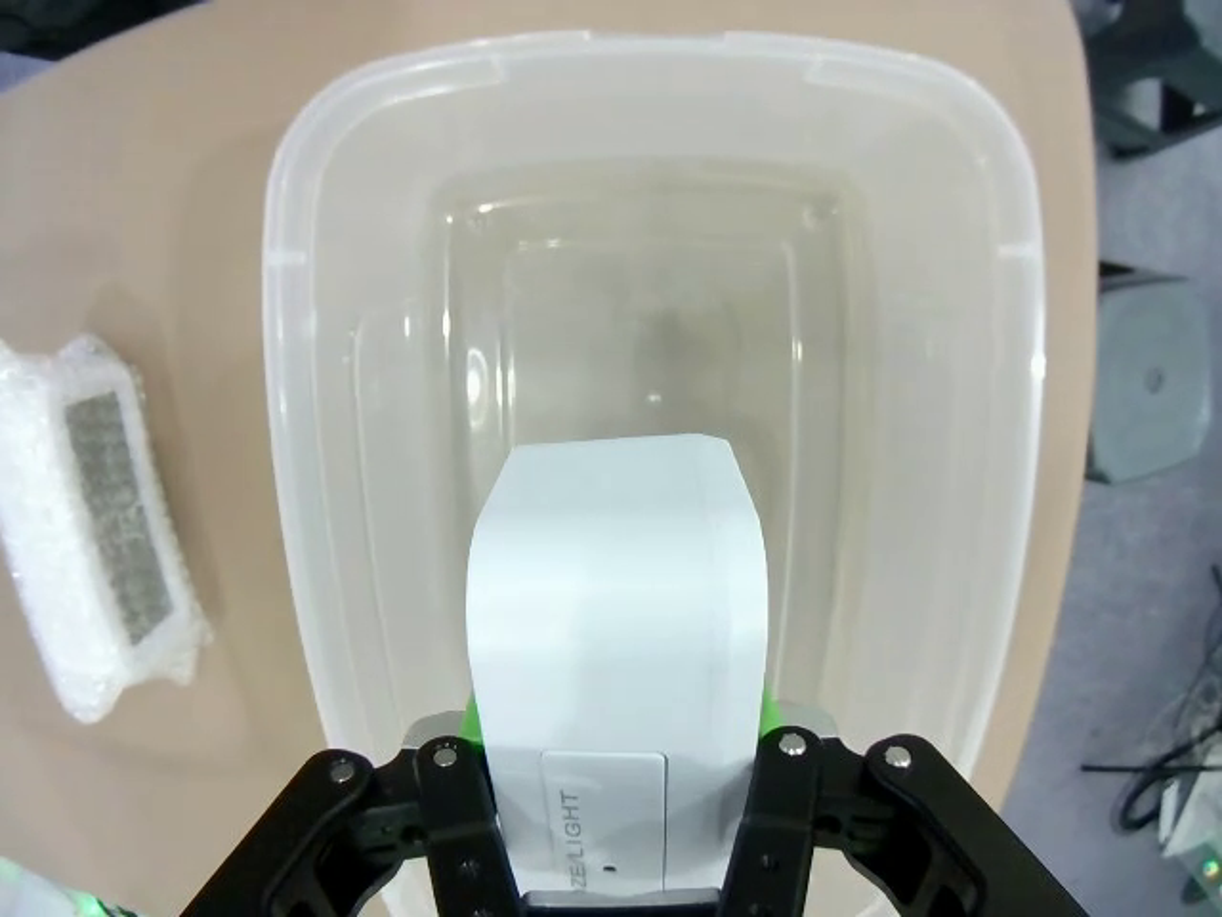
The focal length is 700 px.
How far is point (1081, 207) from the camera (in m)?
0.246
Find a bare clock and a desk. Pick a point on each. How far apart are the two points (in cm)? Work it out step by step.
Bare clock: pixel (611, 595), depth ≈ 9.4 cm
Desk: pixel (155, 213), depth ≈ 25.4 cm
Gap in the image plane ≈ 24.8 cm
Depth gap = 25.4 − 9.4 = 16.0 cm
Distance = √(gap in the image plane² + depth gap²) = √(24.8² + 16.0²) = 29.5 cm
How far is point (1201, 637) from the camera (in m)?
1.290
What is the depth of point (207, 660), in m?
0.313
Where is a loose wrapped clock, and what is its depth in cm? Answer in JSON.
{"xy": [96, 518], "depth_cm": 23.2}
